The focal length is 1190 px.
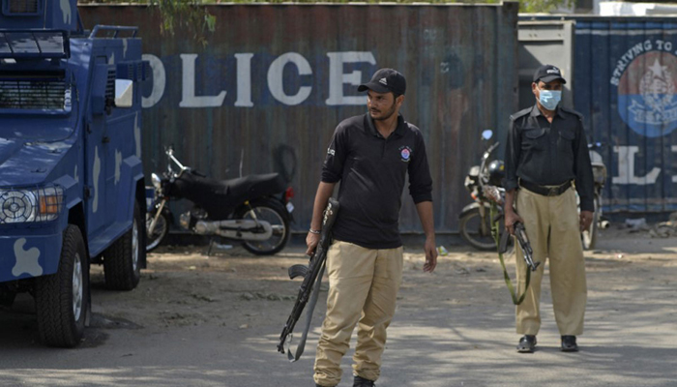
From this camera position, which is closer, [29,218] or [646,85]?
[29,218]

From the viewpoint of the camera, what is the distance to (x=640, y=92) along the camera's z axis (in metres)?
15.7

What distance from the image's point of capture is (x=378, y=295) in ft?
22.0

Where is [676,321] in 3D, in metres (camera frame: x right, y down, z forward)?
(2.75, 1.04, 9.69)

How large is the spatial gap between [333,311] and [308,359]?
65.9 inches

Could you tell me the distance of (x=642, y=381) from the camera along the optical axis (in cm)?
741

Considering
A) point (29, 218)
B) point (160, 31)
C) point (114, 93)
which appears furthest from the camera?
point (160, 31)

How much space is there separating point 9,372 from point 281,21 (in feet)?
25.2

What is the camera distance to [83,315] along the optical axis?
8688 mm

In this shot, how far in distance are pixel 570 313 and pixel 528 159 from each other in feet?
3.72

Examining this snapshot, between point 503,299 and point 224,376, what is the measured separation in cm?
416

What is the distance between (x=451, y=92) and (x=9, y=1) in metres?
6.56

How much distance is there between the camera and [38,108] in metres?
9.15

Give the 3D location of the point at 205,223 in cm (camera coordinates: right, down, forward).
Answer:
(-153, 34, 1365)

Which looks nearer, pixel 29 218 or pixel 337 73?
pixel 29 218

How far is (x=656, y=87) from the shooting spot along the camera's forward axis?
1577 centimetres

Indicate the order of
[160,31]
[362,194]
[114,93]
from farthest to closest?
1. [160,31]
2. [114,93]
3. [362,194]

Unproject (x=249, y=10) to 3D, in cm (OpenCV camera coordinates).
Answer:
(-108, -222, 1438)

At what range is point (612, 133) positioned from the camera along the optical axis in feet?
51.4

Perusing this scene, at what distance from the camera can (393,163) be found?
663cm

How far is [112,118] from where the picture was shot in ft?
34.1

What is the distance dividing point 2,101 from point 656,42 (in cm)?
950

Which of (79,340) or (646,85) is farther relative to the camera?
(646,85)
